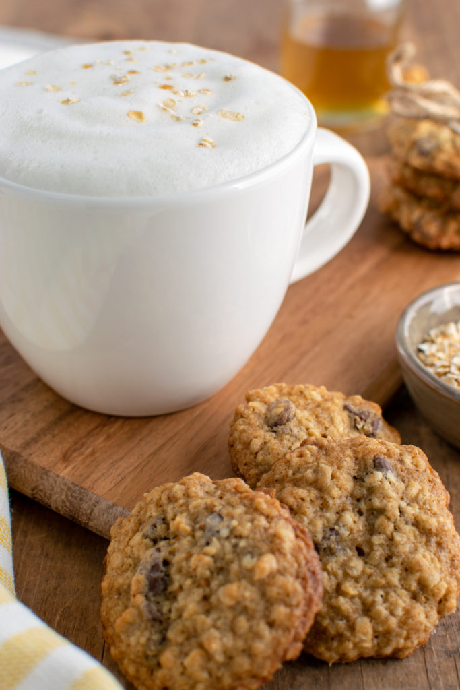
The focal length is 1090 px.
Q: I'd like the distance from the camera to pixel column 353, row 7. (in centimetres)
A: That's 53.9 cm.
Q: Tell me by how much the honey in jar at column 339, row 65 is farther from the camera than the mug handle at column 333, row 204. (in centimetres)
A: Close to 11.8 cm.
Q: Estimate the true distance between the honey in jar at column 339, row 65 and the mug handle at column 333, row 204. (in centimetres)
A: About 14.5 cm apart.
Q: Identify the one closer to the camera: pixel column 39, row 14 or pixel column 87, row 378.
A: Pixel column 87, row 378 is closest.
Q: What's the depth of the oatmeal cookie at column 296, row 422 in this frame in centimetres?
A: Depth: 35.2 cm.
